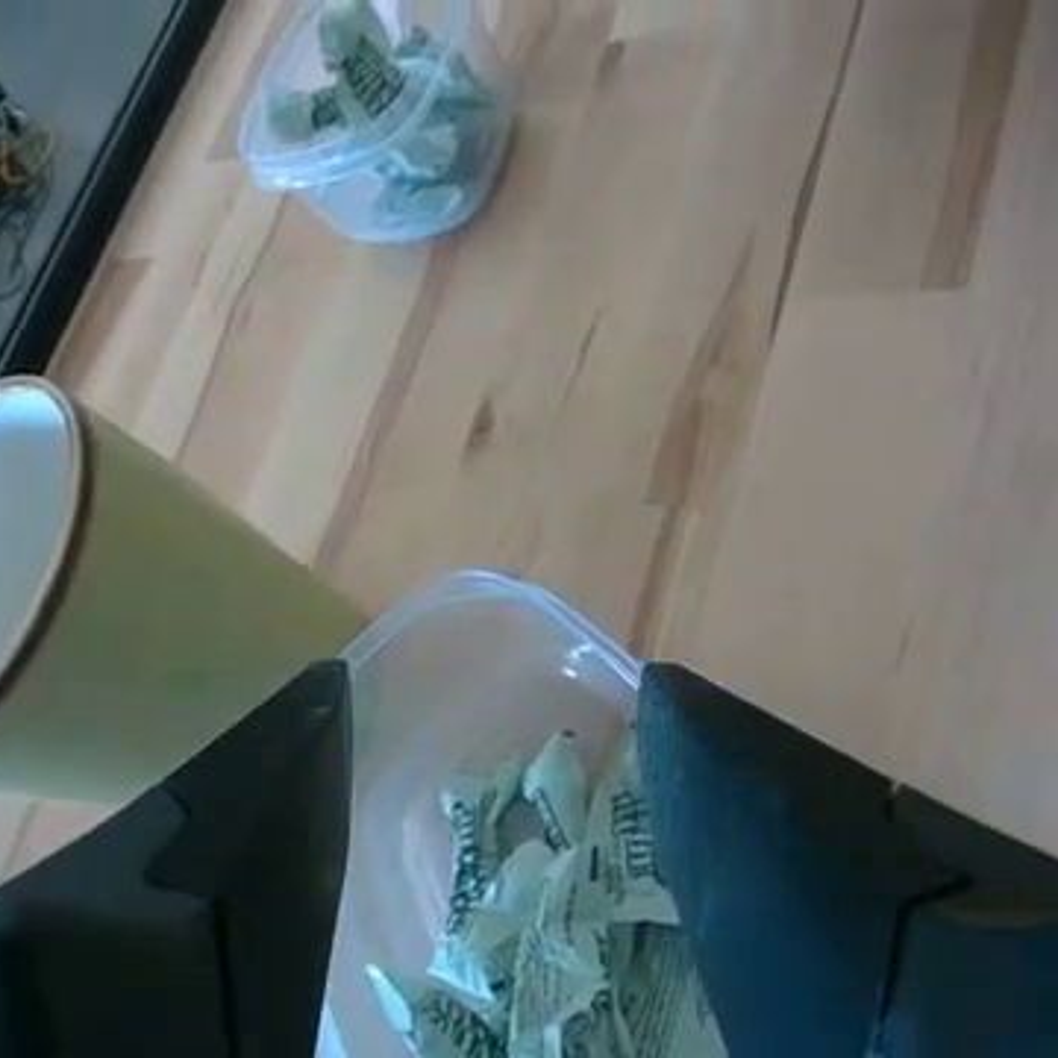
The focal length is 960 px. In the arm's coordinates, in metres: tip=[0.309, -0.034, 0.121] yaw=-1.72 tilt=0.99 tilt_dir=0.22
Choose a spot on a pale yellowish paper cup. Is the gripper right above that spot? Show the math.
Pale yellowish paper cup: at (72, 618)
Where the gripper would land: (739, 893)
Error right in the picture ~ -0.100 m
Error up in the picture ~ 0.044 m
Picture right, in the arm's axes = (cos(yaw), sin(yaw)) = (cos(-1.72), sin(-1.72)) = (-0.149, -0.989)
Picture up, in the arm's axes = (-sin(yaw), cos(yaw)) = (0.989, -0.149)
Move = error right * picture right + error up * picture up = -0.100 * (-0.149, -0.989) + 0.044 * (0.989, -0.149) = (0.058, 0.092) m
New position = tip + move = (0.309, -0.034) + (0.058, 0.092) = (0.367, 0.058) m
Distance to move = sqrt(0.058**2 + 0.092**2) = 0.109 m
Lined up (within 0.02 m)? 0.109 >= 0.02, so no
